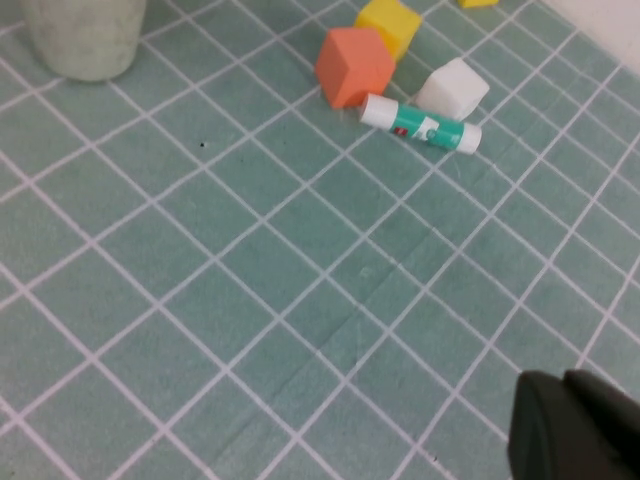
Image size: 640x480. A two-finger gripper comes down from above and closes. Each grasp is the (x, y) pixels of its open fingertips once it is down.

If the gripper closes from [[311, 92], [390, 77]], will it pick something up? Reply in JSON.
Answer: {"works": true}

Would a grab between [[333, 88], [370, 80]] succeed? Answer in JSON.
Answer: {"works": false, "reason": "too_narrow"}

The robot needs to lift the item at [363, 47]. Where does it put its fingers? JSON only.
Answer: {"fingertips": [[294, 82], [419, 104]]}

